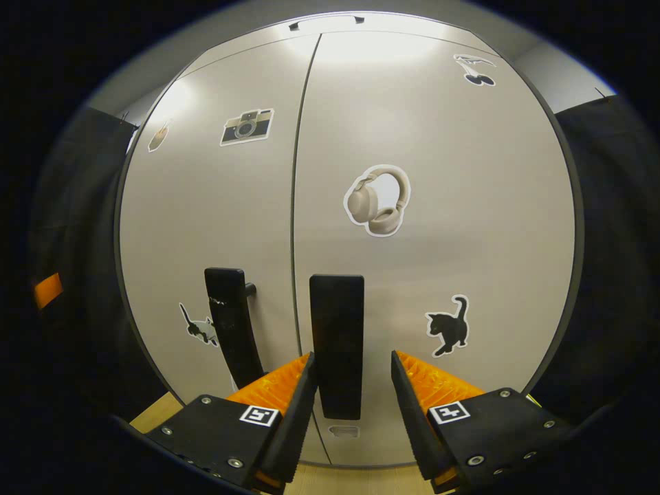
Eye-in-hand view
(1) i need the depth for the spot at column 502, row 157
Measure in cm.
Solution: 13.8 cm
(2) At what distance from the camera does the black cat sticker seen at column 449, row 327 appear? Measure in cm.
Solution: 15.0 cm
(3) Which one's further back, the spot at column 437, row 111 or the spot at column 163, row 237?
Solution: the spot at column 163, row 237
